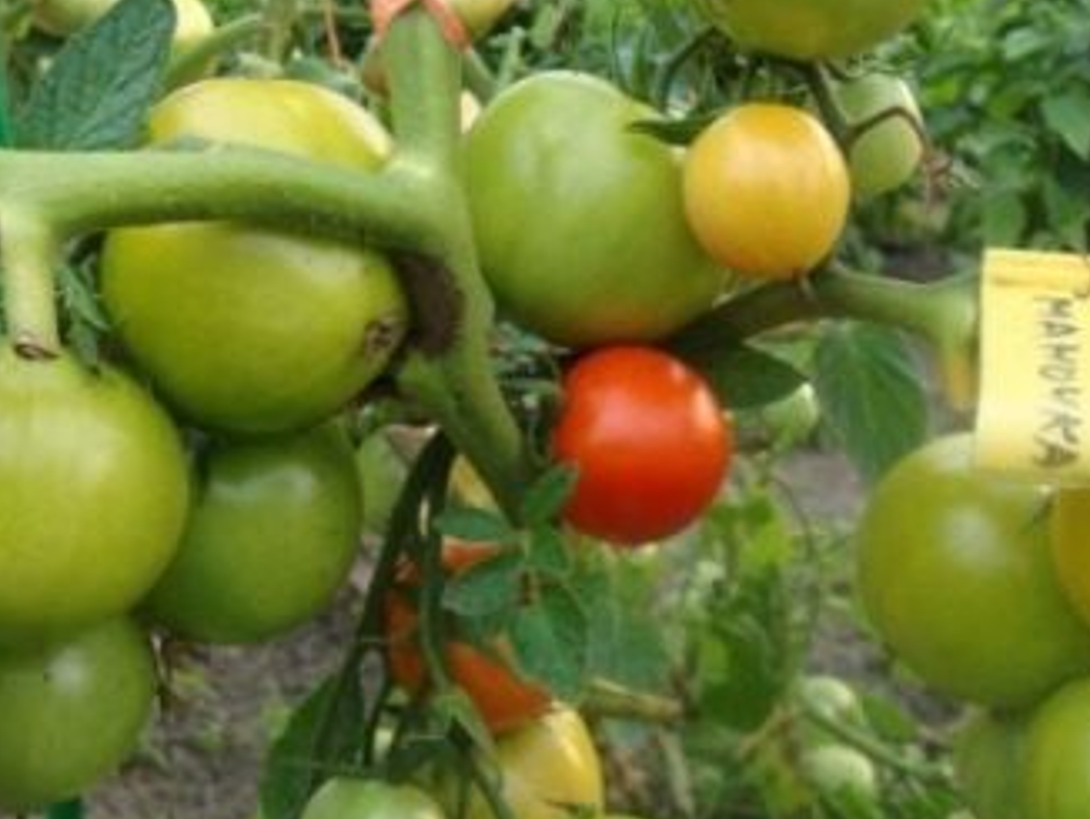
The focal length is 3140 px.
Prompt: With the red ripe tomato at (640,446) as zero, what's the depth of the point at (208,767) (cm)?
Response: I'd say 71.4 centimeters.

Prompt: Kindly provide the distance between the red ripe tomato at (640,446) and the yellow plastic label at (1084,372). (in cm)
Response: 10.0 centimeters

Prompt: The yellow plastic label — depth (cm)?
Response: I'd say 65.0 centimeters.

